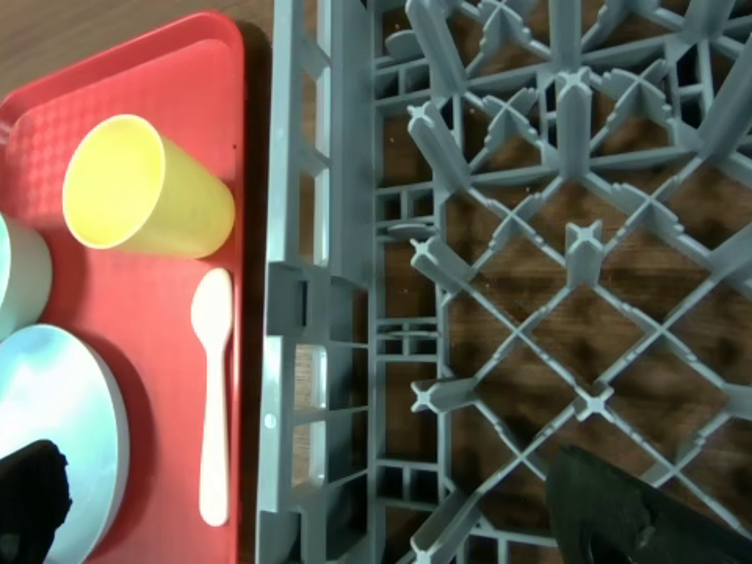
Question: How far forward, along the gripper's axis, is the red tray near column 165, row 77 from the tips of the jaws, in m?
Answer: Approximately 0.348 m

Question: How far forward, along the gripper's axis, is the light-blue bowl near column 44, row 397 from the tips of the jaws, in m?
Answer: Approximately 0.251 m

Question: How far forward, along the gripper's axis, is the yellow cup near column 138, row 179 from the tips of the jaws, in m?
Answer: Approximately 0.243 m

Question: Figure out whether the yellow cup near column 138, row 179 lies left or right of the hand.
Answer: Left

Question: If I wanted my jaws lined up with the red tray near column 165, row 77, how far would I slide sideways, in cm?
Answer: Left: 11.0 cm

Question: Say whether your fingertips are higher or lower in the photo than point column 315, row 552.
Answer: Higher

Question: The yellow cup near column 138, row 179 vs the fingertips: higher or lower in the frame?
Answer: Higher

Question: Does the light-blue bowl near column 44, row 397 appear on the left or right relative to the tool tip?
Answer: Left

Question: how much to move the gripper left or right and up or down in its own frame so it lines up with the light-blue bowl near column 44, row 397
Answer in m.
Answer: Left: 0.207 m, down: 0.178 m

